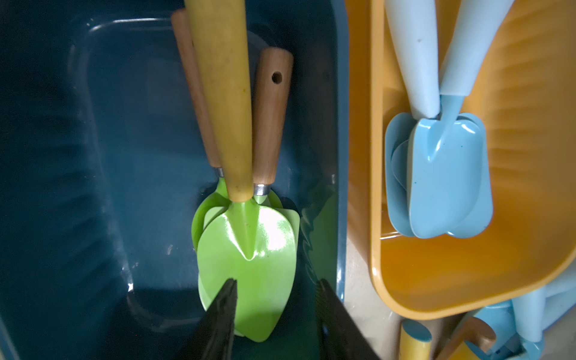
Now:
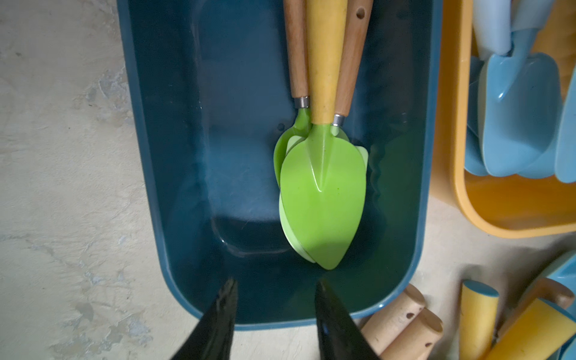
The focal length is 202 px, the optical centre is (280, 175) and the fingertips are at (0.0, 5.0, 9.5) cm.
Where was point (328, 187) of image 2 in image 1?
[257, 255]
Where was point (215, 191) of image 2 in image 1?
[130, 263]
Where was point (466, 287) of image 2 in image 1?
[404, 330]
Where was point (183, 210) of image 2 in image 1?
[79, 303]
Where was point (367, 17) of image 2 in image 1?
[286, 80]
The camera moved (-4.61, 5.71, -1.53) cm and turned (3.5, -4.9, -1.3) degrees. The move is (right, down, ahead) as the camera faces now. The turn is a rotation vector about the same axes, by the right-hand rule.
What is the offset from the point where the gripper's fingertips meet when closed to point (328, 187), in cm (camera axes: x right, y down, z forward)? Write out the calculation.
Same point in image 1: (257, 255)
Lens distortion: small
With the camera's turn undone = (257, 255) rotated by (-3.5, 4.9, 1.3) degrees = (272, 269)
Shift in y = 269 - 187 = 82 px
Pixels from centre = 269 - 175 = 94 px
Depth = (focal length * move down - pixels from centre * move ahead) / shift = (202 * 5.71 - 94 * (-1.53)) / 82 = (1153.42 - (-143.82)) / 82 = 1297.24 / 82 = 15.8 cm
Right of the camera = (x - centre x) * depth / focal length = (328 - 280) * 15.8 / 202 = 3.8 cm
Down from the camera = (y - centre y) * depth / focal length = (187 - 175) * 15.8 / 202 = 0.9 cm
From the fingertips = (right, down, depth) - fingertips = (3.8, 0.9, 15.8) - (0.0, 5.0, 9.5) = (3.8, -4.1, 6.3) cm
Would the fingertips close on that exact spot? no
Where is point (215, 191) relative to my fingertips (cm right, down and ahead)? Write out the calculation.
Same point in image 1: (130, 263)
Lens distortion: small
With the camera's turn undone = (130, 263) rotated by (-3.5, 4.9, 1.3) degrees = (150, 269)
Shift in y = 269 - 191 = 78 px
Pixels from centre = 269 - 175 = 94 px
Depth = (focal length * move down - pixels from centre * move ahead) / shift = (202 * 5.71 - 94 * (-1.53)) / 78 = (1153.42 - (-143.82)) / 78 = 1297.24 / 78 = 16.6 cm
Right of the camera = (x - centre x) * depth / focal length = (215 - 280) * 16.6 / 202 = -5.3 cm
Down from the camera = (y - centre y) * depth / focal length = (191 - 175) * 16.6 / 202 = 1.3 cm
From the fingertips = (right, down, depth) - fingertips = (-5.3, 1.3, 16.6) - (0.0, 5.0, 9.5) = (-5.3, -3.7, 7.1) cm
Would the fingertips close on that exact spot? no
